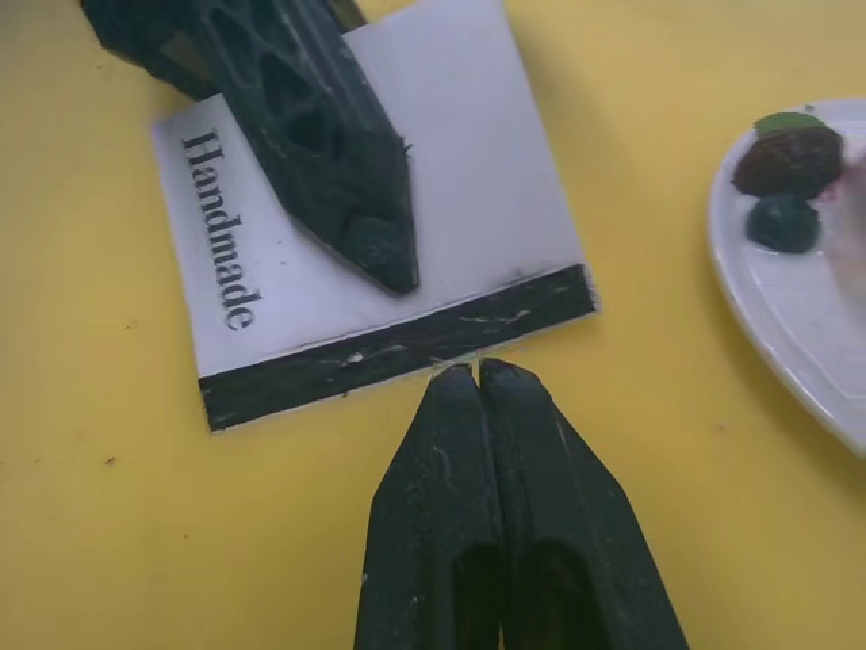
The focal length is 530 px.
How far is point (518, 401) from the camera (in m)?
0.079
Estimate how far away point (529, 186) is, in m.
0.118
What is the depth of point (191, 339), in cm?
11.1
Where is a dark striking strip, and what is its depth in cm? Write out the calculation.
Position in the image: (407, 350)
Endpoints: (204, 406), (590, 288)
Span in pixels = sqrt((590 - 204)**2 + (406 - 288)**2) = 404 px
Real span ~ 8.2 cm
Depth = focal length * real span / span in pixels = 530 * 8.2 / 404 = 10.8 cm
